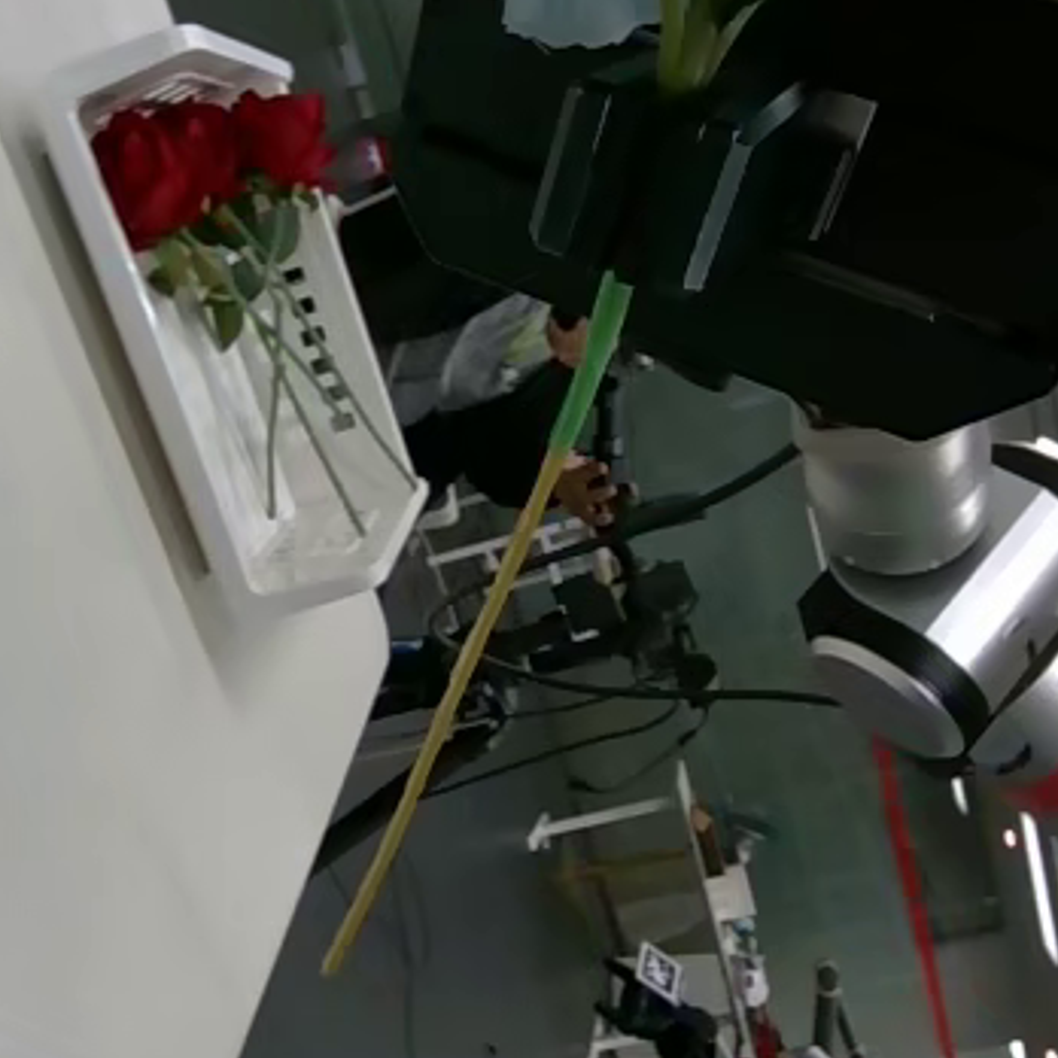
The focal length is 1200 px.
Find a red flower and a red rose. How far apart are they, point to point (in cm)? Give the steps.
Red flower: at (153, 174), depth ≈ 72.7 cm
Red rose: at (287, 141), depth ≈ 82.1 cm
Gap across the image ≈ 9.0 cm
Depth gap = 82.1 - 72.7 = 9.4 cm
Distance = √(gap across the image² + depth gap²) = √(9.0² + 9.4²) = 13.0 cm
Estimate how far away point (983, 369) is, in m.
0.19
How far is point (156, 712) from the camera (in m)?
0.70
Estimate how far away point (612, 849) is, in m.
5.85
